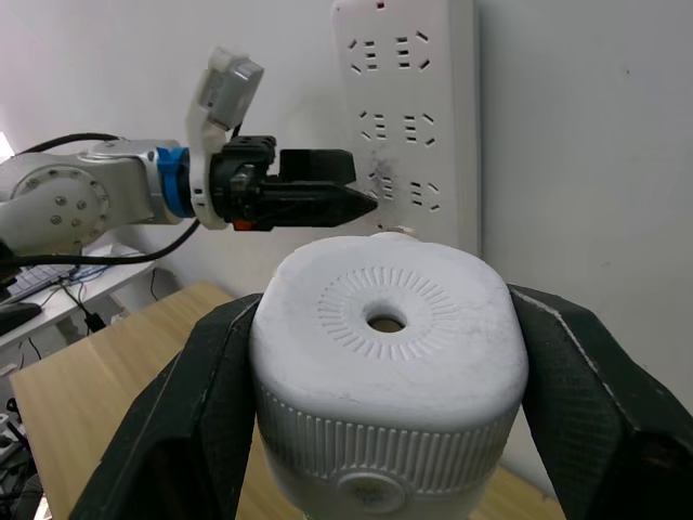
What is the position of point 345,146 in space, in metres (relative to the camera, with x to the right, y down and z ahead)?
(-0.001, -0.092, 0.346)

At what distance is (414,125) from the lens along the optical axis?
0.254 metres

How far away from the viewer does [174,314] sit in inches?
26.09

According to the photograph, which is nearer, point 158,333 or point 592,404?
point 592,404

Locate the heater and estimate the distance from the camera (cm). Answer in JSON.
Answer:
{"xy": [388, 347], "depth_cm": 8.0}

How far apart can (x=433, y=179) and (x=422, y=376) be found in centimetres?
20.9

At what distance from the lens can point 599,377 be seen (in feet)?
0.205

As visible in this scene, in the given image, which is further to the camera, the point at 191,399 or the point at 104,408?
the point at 104,408

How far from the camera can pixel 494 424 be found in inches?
2.79

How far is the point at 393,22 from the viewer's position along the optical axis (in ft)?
0.740

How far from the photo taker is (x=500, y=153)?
258 mm

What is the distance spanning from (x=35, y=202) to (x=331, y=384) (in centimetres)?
25.7

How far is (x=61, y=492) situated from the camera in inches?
16.07

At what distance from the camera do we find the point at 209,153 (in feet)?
0.895

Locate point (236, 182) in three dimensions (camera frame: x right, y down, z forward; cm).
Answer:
(-7.0, -4.9, 27.0)

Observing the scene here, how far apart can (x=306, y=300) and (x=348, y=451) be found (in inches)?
1.24

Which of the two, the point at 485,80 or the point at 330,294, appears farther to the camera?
the point at 485,80

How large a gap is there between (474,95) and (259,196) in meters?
0.143
